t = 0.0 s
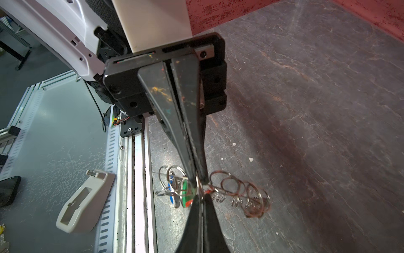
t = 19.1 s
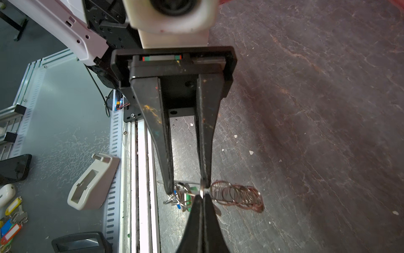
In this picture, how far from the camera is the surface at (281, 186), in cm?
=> The camera is 28.5 cm from the surface at (281, 186).
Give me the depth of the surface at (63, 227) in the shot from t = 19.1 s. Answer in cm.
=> About 34.8 cm.
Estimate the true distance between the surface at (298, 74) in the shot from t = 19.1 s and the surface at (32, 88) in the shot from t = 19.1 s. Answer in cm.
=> It's about 96.3 cm.
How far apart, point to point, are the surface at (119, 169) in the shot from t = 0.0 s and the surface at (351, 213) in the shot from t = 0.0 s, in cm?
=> roughly 48.6 cm
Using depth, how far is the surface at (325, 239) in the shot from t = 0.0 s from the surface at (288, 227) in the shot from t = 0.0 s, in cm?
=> Around 5.3 cm, point to point.
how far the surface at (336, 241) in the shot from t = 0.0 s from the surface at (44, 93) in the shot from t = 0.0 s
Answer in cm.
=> Around 101.7 cm, point to point.
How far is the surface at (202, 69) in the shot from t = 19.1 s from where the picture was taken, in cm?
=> The surface at (202, 69) in the shot from t = 19.1 s sits about 11.2 cm away.
